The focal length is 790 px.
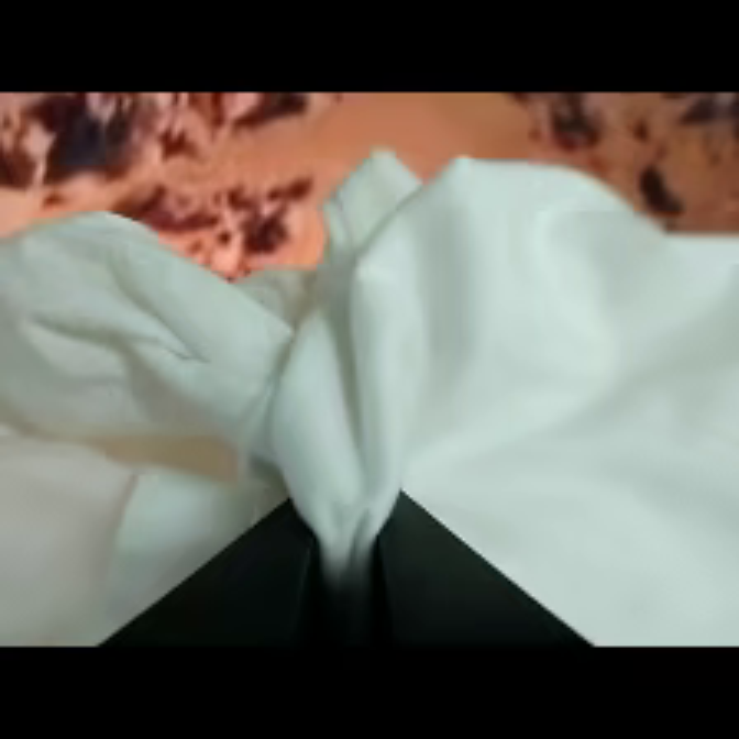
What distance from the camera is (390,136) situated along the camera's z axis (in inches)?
11.20
